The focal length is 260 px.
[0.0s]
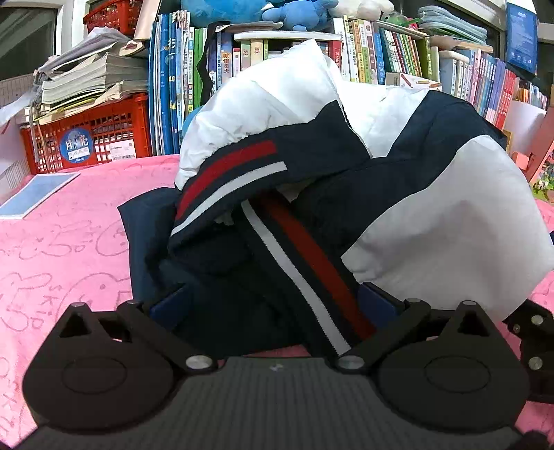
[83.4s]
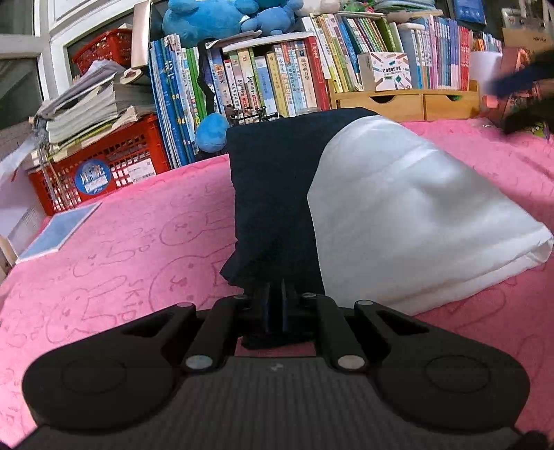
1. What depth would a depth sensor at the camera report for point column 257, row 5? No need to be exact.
41 centimeters
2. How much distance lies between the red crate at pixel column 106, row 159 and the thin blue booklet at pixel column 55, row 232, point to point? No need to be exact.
18 centimeters
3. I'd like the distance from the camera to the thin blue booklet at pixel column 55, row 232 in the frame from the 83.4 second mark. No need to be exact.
37 centimeters
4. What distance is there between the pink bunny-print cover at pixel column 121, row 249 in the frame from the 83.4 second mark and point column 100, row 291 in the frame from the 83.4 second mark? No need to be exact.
7 centimeters
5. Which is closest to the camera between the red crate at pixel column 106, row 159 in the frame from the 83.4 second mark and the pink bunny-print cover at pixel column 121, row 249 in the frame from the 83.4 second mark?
the pink bunny-print cover
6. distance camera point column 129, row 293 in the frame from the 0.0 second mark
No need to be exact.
17 centimeters
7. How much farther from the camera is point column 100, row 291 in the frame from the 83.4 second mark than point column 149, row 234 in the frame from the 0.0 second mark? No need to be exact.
4 centimeters
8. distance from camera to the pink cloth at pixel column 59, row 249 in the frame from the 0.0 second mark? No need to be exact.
20 centimeters
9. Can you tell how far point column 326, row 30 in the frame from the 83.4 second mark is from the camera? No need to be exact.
47 centimeters
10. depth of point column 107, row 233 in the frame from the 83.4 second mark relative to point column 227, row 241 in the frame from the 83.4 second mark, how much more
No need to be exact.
8 centimeters
